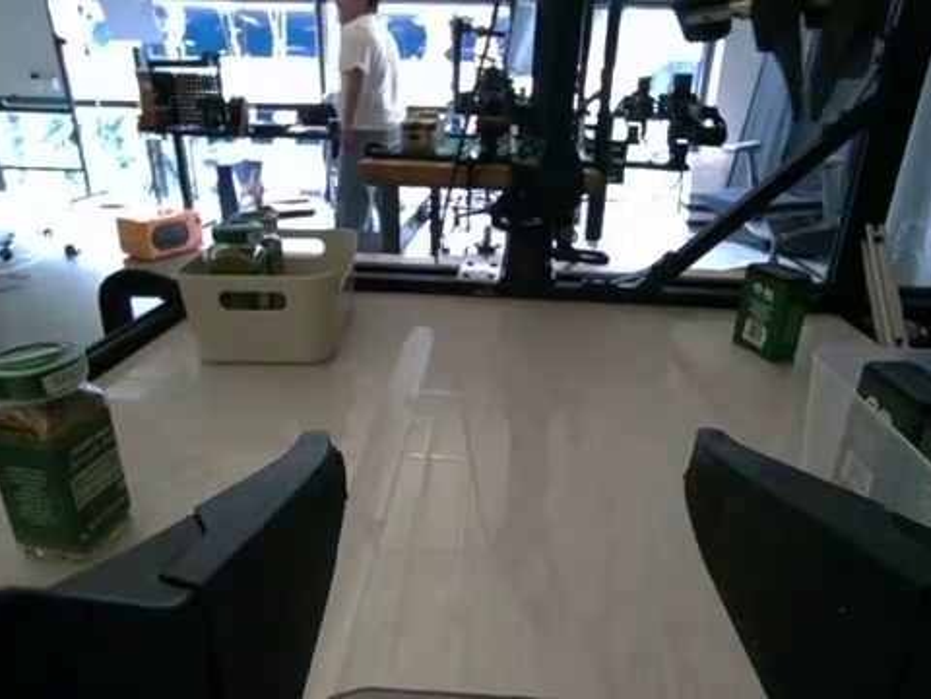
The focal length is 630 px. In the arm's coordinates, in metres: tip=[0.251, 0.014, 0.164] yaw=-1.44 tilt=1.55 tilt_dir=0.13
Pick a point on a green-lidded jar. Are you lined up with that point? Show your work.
Green-lidded jar: pixel (51, 447)
Going straight down, the gripper lands: below the picture
Gap right in the picture: about -0.210 m
Gap up in the picture: about 0.177 m
Picture right, in the arm's axes = (cos(yaw), sin(yaw)) = (cos(-1.44), sin(-1.44)) = (0.130, -0.991)
Picture up, in the arm's axes = (-sin(yaw), cos(yaw)) = (0.991, 0.130)
Move = gap right * picture right + gap up * picture up = -0.210 * (0.130, -0.991) + 0.177 * (0.991, 0.130) = (0.148, 0.231) m
Goal = tip + move = (0.251, 0.014) + (0.148, 0.231) = (0.399, 0.245) m
Distance to move = sqrt(0.148^2 + 0.231^2) = 0.274 m
Lined up (within 0.02 m)? 0.274 >= 0.02, so no
